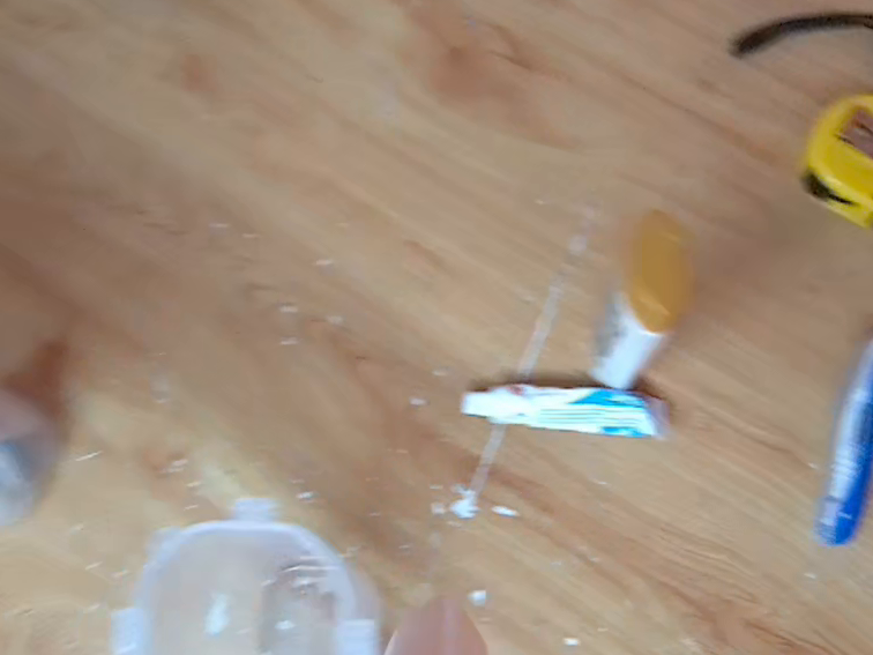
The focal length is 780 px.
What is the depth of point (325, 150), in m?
0.453
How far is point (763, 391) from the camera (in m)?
0.401
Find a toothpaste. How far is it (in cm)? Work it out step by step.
Location: (573, 410)
Edges: (463, 396), (666, 418)
Size in pixels = sqrt((666 - 463)^2 + (418 - 396)^2) = 204 px
True size: about 10.2 cm
Depth = focal length * true size / size in pixels = 780 * 10.2 / 204 = 39.0 cm
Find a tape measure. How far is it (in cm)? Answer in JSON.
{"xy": [866, 150], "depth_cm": 39.8}
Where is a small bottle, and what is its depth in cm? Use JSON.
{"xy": [650, 299], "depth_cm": 29.6}
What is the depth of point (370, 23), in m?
0.467
